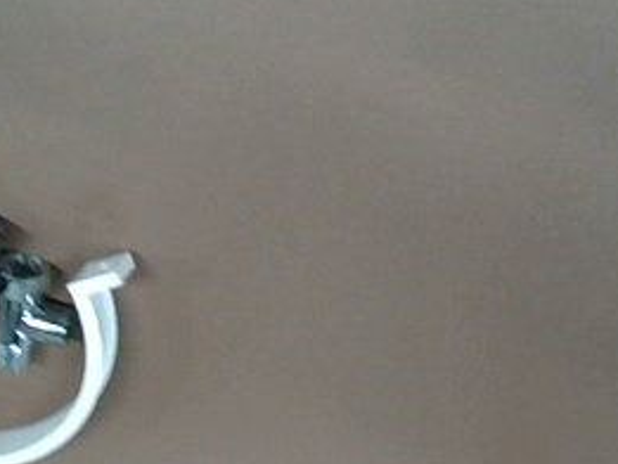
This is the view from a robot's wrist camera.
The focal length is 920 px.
Estimate the distance between the camera and the surface at (8, 306). No need to be exact.
Answer:
45 centimetres.
the surface at (597, 117) further than 90 centimetres from cam
Yes or no?
Answer:
No.
Depth of the surface at (443, 140) from the viewer? No need to be exact.
Answer:
41 centimetres.
What's the depth to the surface at (313, 273)? No need to be exact.
Answer:
45 centimetres.
Looking at this photo, what's the depth of the surface at (526, 136)? No need to be exact.
Answer:
41 centimetres.
What distance separates the surface at (81, 183) from the camera? No need to be exact.
Answer:
44 centimetres.
